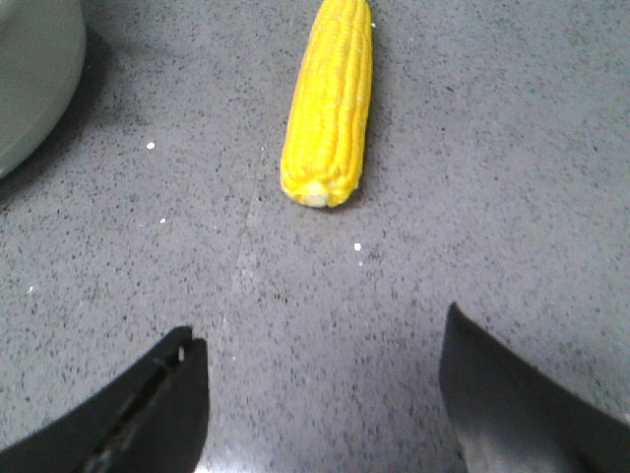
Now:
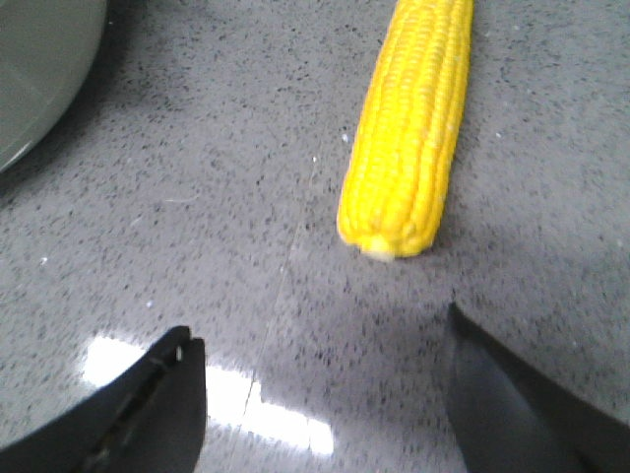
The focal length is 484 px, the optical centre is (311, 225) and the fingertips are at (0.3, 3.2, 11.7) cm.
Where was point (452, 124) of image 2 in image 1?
[362, 97]
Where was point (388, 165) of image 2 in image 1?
[313, 124]
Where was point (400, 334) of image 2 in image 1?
[343, 270]
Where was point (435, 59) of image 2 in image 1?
[343, 51]
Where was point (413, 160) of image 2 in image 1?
[332, 118]
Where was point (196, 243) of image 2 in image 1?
[167, 222]
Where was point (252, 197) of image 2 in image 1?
[212, 181]
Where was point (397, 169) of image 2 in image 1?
[320, 126]
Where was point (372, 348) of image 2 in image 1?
[322, 284]
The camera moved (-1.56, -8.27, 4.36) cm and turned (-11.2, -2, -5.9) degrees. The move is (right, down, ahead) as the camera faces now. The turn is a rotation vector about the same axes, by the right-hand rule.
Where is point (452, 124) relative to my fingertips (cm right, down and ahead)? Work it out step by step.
Match in image 1: (362, 97)
Lens distortion: small
Corrected for the turn = (362, 97) rotated by (11.2, 2, 5.9) degrees = (403, -4)
Shift in y = -4 - 124 = -128 px
Pixels from centre = -4 - 225 = -229 px
Depth = (focal length · move down - pixels from centre · move ahead) / shift = (484 · (-8.27) - (-229) · 4.36) / (-128) = (-4002.68 - (-998.44)) / (-128) = -3004.24 / (-128) = 23.5 cm
Right of the camera = (x - centre x) · depth / focal length = (452 - 311) · 23.5 / 484 = 6.8 cm
Down from the camera = (y - centre y) · depth / focal length = (124 - 225) · 23.5 / 484 = -4.9 cm
From the fingertips = (right, down, depth) - fingertips = (6.8, -4.9, 23.5) - (0.3, 3.2, 11.7) = (6.5, -8.1, 11.8) cm
If I closed now, would that point be between the fingertips? no
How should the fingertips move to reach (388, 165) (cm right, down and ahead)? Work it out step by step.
Match in image 1: (313, 124)
Lens distortion: small
Corrected for the turn = (313, 124) rotated by (11.2, 2, 5.9) degrees = (347, 21)
Shift in y = 21 - 165 = -144 px
Pixels from centre = 21 - 225 = -204 px
Depth = (focal length · move down - pixels from centre · move ahead) / shift = (484 · (-8.27) - (-204) · 4.36) / (-144) = (-4002.68 - (-889.44)) / (-144) = -3113.24 / (-144) = 21.6 cm
Right of the camera = (x - centre x) · depth / focal length = (388 - 311) · 21.6 / 484 = 3.4 cm
Down from the camera = (y - centre y) · depth / focal length = (165 - 225) · 21.6 / 484 = -2.7 cm
From the fingertips = (right, down, depth) - fingertips = (3.4, -2.7, 21.6) - (0.3, 3.2, 11.7) = (3.1, -5.9, 9.9) cm
If I closed now, would that point be between the fingertips? no
